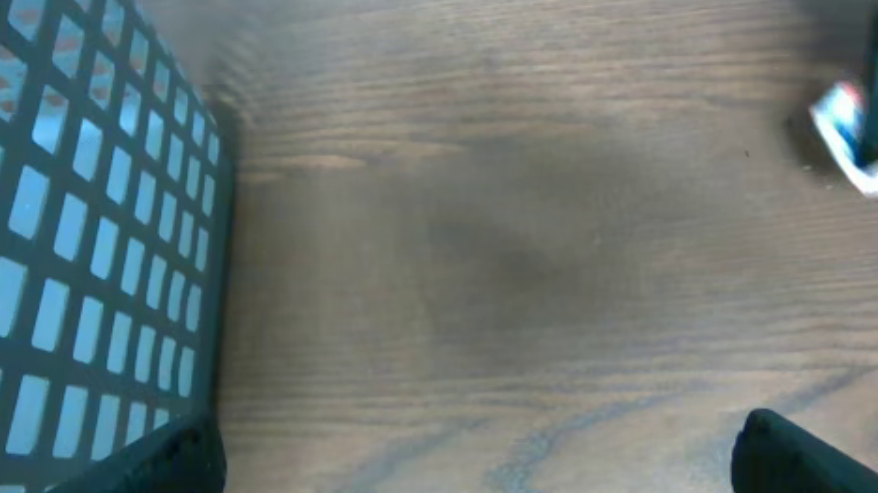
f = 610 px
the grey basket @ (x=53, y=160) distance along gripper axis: 154 millimetres.
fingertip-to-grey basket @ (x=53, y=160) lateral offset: 166 millimetres left.
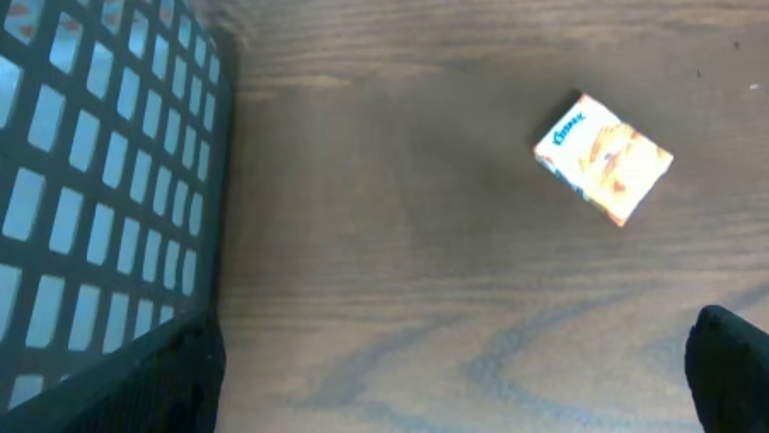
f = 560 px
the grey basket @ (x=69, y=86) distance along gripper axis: 153 millimetres.
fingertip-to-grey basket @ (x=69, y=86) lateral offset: 166 millimetres left.
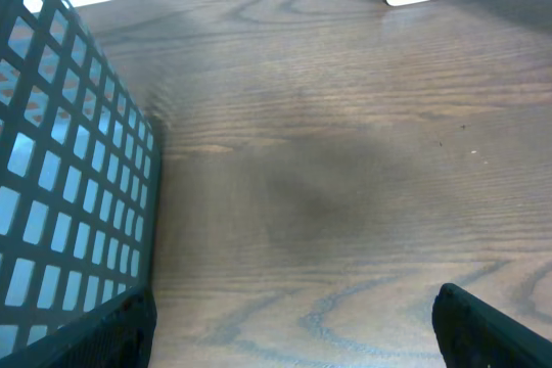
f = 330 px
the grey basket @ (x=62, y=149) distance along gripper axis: 153 millimetres.
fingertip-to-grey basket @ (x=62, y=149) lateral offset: 166 millimetres left.
